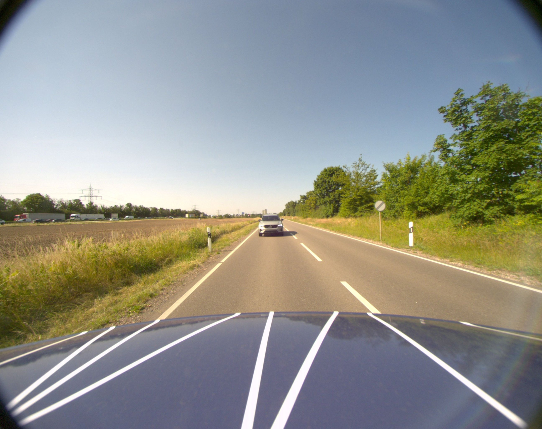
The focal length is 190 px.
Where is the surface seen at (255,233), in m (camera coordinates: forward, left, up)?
(18.22, 1.58, -1.57)

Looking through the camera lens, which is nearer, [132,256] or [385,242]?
[132,256]

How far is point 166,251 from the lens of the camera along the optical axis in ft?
26.2

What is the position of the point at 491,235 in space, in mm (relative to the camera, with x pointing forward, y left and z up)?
(7316, -8440, -729)

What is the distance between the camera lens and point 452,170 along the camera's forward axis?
30.6 ft

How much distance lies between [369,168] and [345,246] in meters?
16.7

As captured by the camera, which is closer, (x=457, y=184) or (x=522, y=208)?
(x=522, y=208)

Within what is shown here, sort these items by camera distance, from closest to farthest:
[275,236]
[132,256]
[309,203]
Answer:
1. [132,256]
2. [275,236]
3. [309,203]

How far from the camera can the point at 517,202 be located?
23.1 ft

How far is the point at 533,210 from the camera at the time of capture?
7.81 metres

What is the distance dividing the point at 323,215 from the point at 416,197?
1867cm

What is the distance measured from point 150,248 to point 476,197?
570 inches

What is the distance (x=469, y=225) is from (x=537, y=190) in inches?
100

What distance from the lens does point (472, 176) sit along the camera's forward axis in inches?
320

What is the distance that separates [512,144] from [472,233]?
3.79 metres

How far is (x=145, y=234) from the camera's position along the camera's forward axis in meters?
19.2

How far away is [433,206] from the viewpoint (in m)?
12.2

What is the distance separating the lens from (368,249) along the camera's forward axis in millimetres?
8758

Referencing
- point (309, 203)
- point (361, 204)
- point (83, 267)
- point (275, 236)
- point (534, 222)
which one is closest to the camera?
point (83, 267)

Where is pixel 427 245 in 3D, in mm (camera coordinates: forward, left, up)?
(6740, -5500, -1023)

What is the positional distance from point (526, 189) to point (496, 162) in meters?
1.36

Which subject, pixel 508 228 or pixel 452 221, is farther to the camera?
pixel 452 221

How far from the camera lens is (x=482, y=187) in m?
8.04
